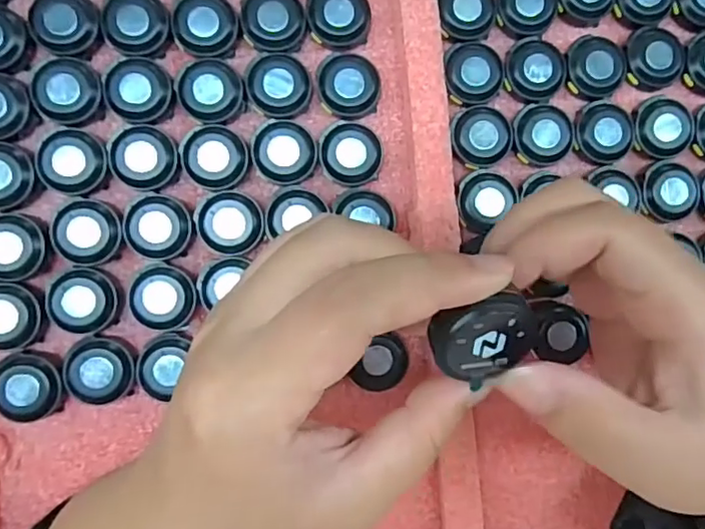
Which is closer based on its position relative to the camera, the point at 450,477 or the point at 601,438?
the point at 601,438

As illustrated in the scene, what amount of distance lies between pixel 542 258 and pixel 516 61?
14.6 centimetres

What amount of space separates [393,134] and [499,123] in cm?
5.1

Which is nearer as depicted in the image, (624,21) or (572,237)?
(572,237)

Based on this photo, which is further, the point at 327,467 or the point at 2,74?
the point at 2,74

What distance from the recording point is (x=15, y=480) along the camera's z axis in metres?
0.288

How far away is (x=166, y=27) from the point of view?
275 mm

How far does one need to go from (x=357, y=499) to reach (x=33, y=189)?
0.208 m

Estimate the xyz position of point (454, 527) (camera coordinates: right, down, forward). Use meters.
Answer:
(0.048, 0.121, 0.273)

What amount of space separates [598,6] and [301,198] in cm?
17.2

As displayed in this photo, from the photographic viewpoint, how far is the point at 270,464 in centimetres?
14.9

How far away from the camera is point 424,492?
0.946 feet

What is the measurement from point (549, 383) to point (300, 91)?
0.589 feet

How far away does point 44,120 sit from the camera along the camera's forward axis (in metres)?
0.282

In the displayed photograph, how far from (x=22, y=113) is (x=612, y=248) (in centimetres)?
25.3

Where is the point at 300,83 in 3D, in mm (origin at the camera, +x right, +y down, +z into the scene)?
(-23, -84, 273)

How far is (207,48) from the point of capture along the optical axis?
27.5cm

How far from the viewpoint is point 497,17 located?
0.275 meters

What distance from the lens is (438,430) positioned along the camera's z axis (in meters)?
0.166

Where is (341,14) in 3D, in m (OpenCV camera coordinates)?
(-0.004, -0.116, 0.271)

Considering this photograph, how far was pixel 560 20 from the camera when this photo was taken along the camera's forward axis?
28.2 centimetres
